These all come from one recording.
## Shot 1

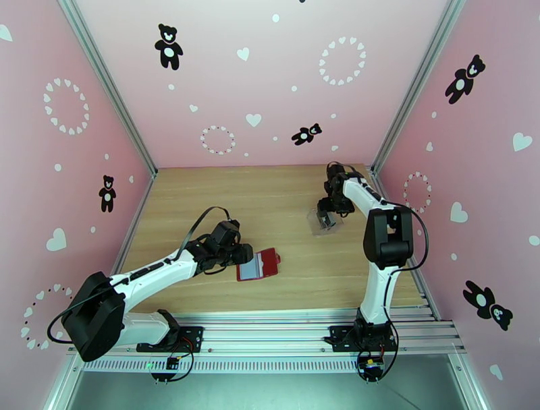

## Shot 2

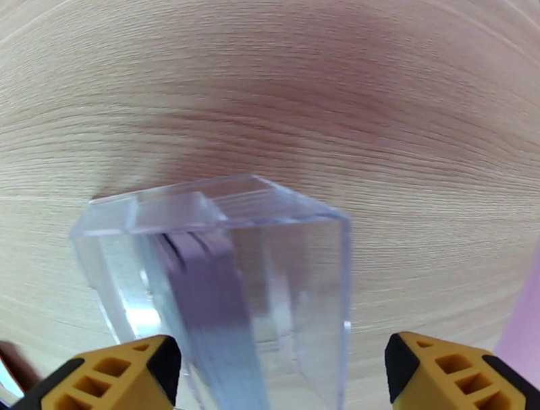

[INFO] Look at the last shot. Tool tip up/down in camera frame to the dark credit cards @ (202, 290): up
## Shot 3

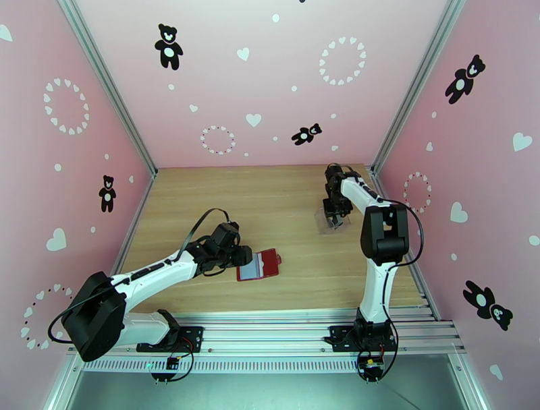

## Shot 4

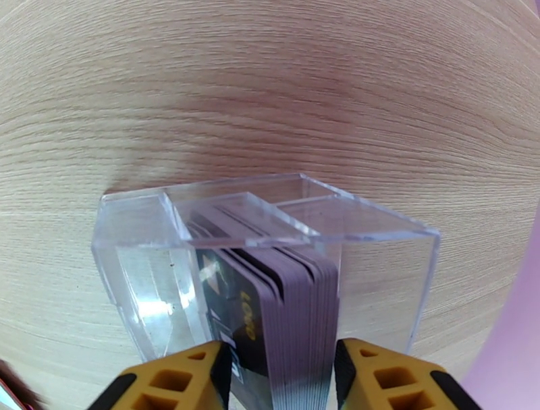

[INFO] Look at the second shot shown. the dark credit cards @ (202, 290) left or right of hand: left
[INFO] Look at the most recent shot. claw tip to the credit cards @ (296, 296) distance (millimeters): 34
